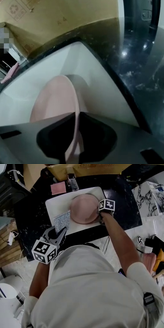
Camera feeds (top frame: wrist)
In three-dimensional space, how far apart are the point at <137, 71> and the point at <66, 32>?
261 mm.
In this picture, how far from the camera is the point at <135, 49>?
67 mm.
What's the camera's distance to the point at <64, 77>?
153 mm.
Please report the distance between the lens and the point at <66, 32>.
206 mm.
